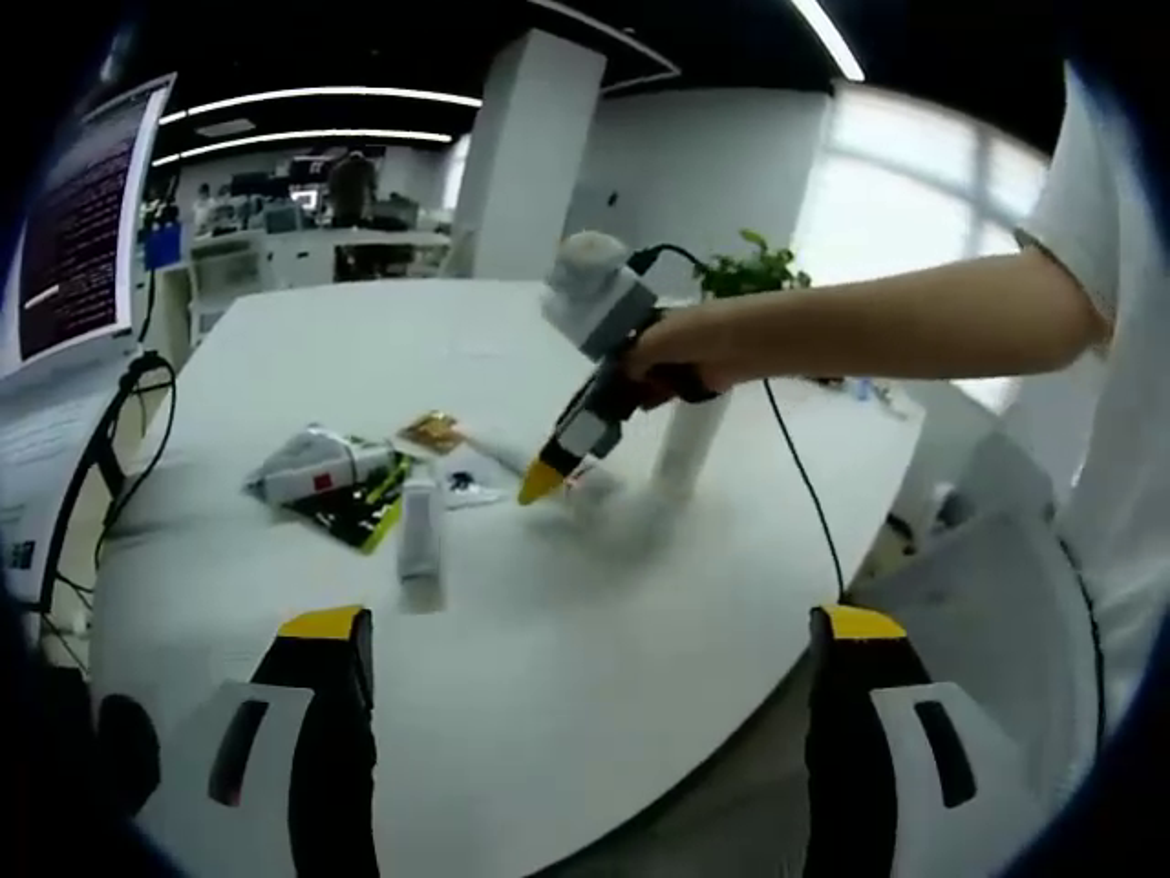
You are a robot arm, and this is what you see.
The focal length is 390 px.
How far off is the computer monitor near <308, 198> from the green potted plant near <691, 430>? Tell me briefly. About 5.424 m.
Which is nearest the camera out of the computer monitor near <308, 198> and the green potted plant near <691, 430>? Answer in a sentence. The green potted plant is the nearer one.
